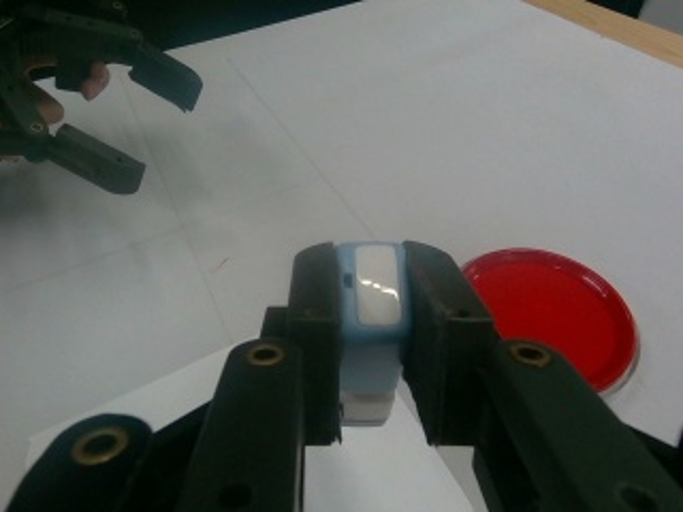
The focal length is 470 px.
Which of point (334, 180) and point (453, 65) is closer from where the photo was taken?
point (334, 180)

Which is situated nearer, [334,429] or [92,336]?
[334,429]

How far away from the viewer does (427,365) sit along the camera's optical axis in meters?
0.08

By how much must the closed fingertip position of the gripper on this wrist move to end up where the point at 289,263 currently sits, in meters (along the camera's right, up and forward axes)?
(-0.033, 0.002, 0.135)

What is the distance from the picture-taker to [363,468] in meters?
0.17

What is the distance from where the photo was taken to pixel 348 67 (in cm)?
39.1

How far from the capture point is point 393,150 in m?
0.31

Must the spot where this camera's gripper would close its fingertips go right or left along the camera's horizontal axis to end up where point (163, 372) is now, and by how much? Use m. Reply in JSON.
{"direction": "left", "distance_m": 0.086}

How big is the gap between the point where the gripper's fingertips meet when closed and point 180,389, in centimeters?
12.6

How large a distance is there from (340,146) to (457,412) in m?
0.26

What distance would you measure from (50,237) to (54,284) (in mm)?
40

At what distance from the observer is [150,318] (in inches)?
8.91

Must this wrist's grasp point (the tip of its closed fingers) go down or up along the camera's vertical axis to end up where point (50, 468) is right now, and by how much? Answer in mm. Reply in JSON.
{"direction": "down", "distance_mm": 18}

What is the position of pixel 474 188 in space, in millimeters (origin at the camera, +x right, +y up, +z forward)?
(80, 40, 280)

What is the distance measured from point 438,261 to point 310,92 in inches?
12.00

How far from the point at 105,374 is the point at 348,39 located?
353 millimetres

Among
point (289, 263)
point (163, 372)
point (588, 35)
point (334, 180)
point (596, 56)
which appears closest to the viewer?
point (163, 372)

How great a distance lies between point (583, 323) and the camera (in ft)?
0.65

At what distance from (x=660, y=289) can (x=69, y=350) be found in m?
0.28

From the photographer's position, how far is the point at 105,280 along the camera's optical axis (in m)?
0.24

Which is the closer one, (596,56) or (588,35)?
(596,56)

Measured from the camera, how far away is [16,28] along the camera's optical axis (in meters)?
0.22

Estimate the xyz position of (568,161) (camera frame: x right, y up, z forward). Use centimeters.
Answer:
(14.2, 5.9, 29.3)

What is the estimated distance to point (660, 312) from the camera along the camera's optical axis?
0.22m

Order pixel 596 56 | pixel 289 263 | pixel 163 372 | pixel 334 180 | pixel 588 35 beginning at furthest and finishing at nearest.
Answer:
pixel 588 35 > pixel 596 56 > pixel 334 180 > pixel 289 263 > pixel 163 372

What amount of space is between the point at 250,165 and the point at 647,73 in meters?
0.31

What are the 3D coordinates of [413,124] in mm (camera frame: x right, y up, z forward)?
(50, 93, 329)
